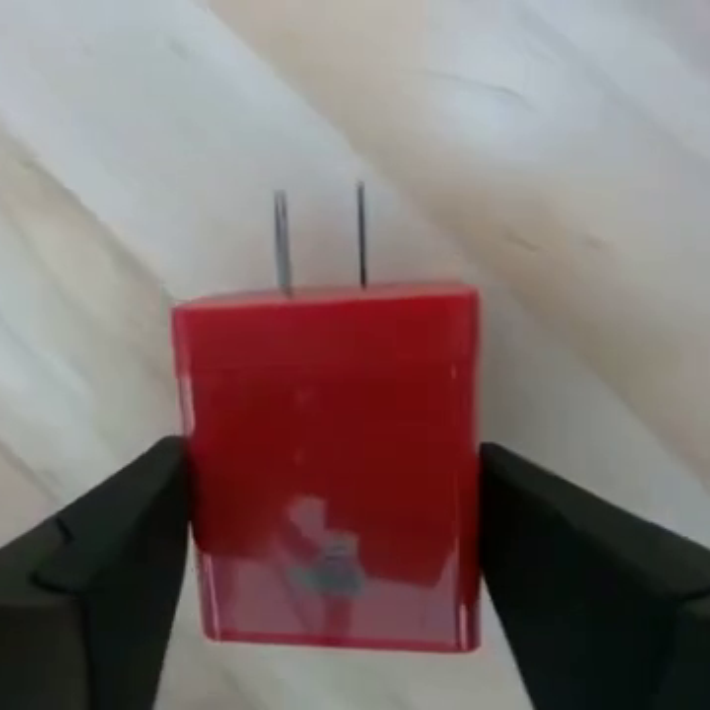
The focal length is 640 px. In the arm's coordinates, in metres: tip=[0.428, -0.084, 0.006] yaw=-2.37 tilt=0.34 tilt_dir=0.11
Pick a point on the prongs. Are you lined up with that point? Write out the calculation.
Prongs: at (283, 243)
Spot straight below the gripper: (331, 465)
Offset right in the picture ≈ -0.013 m
Offset up in the picture ≈ 0.037 m
Picture right, in the arm's axes = (cos(yaw), sin(yaw)) = (cos(-2.37), sin(-2.37)) = (-0.717, -0.697)
Picture up, in the arm's axes = (-sin(yaw), cos(yaw)) = (0.697, -0.717)
Move = offset right · picture right + offset up · picture up = -0.013 · (-0.717, -0.697) + 0.037 · (0.697, -0.717) = (0.035, -0.017) m
Target = tip + move = (0.428, -0.084) + (0.035, -0.017) = (0.463, -0.101) m
Length of the move = √(0.035² + (-0.017)²) = 0.039 m
Lined up (within 0.02 m)? 0.039 ≥ 0.02, so no
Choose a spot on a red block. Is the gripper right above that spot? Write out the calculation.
Red block: at (328, 464)
Spot straight below the gripper: (331, 465)
Offset right in the picture ≈ 0.002 m
Offset up in the picture ≈ 0.005 m
Picture right, in the arm's axes = (cos(yaw), sin(yaw)) = (cos(-2.37), sin(-2.37)) = (-0.717, -0.697)
Picture up, in the arm's axes = (-sin(yaw), cos(yaw)) = (0.697, -0.717)
Move = offset right · picture right + offset up · picture up = 0.002 · (-0.717, -0.697) + 0.005 · (0.697, -0.717) = (0.002, -0.005) m
Target = tip + move = (0.428, -0.084) + (0.002, -0.005) = (0.430, -0.089) m
Length of the move = √(0.002² + (-0.005)²) = 0.005 m
Lined up (within 0.02 m)? 0.005 < 0.02, so yes
